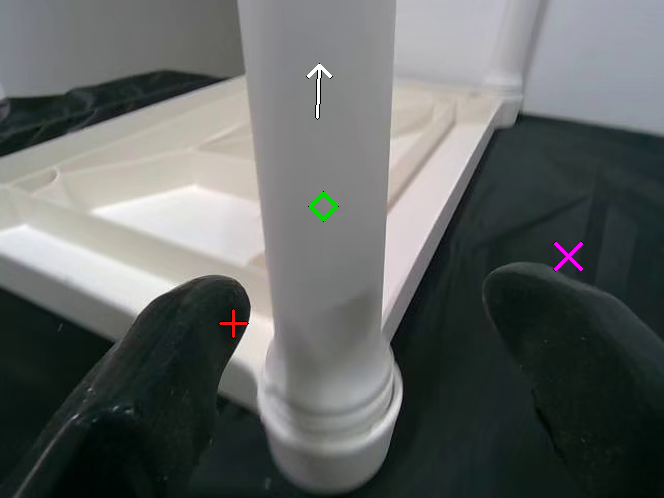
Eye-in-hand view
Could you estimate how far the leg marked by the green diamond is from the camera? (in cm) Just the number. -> 9.3
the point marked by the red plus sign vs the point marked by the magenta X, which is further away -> point marked by the magenta X
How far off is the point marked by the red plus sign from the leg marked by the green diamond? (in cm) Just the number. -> 3.2
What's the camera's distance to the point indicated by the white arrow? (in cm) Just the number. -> 8.1
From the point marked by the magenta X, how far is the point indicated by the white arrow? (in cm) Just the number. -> 25.8
